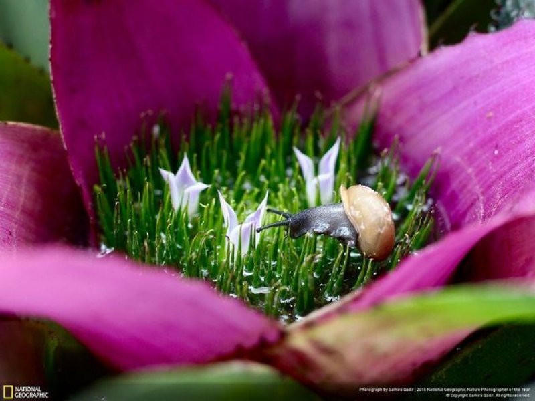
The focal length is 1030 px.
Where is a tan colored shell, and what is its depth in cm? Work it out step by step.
Pixel: (369, 220)
Edges: (354, 185), (386, 256)
Size in the image = sqrt((386 - 354)^2 + (256 - 185)^2) = 78 px
Physical size ≈ 1.0 cm
Distance = focal length * physical size / size in the image = 1030 * 1.0 / 78 = 13.2 cm
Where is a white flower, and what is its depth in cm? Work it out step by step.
Pixel: (322, 176)
Edges: (315, 205), (338, 137)
Size in the image = sqrt((338 - 315)^2 + (205 - 137)^2) = 72 px
Physical size ≈ 1.1 cm
Distance = focal length * physical size / size in the image = 1030 * 1.1 / 72 = 15.7 cm
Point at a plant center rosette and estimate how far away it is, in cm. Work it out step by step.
Pixel: (239, 194)
Edges: (97, 200), (434, 210)
Size in the image = sqrt((434 - 97)^2 + (210 - 200)^2) = 337 px
Physical size ≈ 5.0 cm
Distance = focal length * physical size / size in the image = 1030 * 5.0 / 337 = 15.3 cm
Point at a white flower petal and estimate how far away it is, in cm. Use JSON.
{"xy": [258, 216], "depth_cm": 14.2}
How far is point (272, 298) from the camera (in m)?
0.136
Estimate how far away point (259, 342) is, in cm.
10.8
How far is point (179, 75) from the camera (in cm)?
16.1
